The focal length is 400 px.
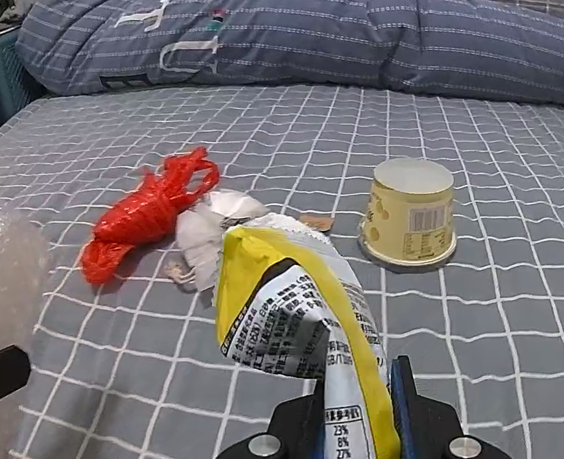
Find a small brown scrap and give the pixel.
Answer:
(319,221)

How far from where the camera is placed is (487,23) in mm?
624

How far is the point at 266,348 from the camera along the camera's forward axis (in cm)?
9.7

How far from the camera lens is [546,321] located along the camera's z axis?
25.6 cm

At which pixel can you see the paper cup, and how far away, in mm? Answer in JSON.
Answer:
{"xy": [413, 219], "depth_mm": 293}

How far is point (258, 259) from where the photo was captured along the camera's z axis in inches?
4.12

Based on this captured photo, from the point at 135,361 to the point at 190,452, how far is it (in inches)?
3.60

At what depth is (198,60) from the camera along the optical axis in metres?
0.799

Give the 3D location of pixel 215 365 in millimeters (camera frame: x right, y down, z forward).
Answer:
(-49, 92, 265)

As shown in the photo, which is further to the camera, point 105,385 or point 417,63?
point 417,63

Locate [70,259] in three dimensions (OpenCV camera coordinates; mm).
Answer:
(-221, 24, 374)

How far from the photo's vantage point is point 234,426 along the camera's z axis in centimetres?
22.3

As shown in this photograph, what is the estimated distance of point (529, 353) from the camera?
0.236m

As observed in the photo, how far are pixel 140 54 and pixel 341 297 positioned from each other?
3.010 feet

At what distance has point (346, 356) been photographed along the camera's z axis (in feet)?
0.284

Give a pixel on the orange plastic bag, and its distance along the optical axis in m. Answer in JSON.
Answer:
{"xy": [144, 219], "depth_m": 0.353}

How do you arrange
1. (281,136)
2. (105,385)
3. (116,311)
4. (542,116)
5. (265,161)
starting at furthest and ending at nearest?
(542,116)
(281,136)
(265,161)
(116,311)
(105,385)

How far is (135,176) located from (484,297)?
448 mm

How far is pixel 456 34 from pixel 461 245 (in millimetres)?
521

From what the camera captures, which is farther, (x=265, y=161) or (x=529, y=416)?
(x=265, y=161)

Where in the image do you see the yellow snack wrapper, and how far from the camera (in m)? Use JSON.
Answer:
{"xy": [332, 388], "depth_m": 0.083}
